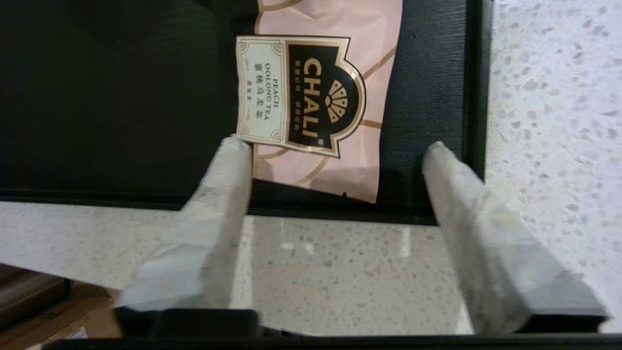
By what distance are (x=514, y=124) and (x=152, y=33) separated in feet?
0.62

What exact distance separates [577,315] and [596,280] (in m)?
0.10

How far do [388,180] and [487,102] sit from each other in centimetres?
5.3

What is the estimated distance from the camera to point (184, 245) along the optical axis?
0.256ft

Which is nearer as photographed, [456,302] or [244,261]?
[456,302]

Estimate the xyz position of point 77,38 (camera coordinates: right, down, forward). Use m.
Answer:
(-0.147, -0.085, 0.192)

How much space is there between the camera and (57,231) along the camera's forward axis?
23.8 cm

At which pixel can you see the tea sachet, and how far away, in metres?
[320,97], 0.142 metres

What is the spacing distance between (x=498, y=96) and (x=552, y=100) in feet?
0.07

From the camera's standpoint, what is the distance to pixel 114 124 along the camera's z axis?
199 millimetres

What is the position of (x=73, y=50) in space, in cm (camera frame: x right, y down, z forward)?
(-15.1, -7.9, 19.5)

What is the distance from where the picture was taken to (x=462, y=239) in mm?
94

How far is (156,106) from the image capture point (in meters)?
0.18

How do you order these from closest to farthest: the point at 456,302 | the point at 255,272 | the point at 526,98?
the point at 526,98
the point at 456,302
the point at 255,272

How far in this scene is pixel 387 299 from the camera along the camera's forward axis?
16.9 centimetres

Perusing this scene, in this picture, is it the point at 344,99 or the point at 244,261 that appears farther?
the point at 244,261

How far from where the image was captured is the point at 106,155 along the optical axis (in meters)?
0.21

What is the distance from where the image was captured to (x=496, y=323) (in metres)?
0.07
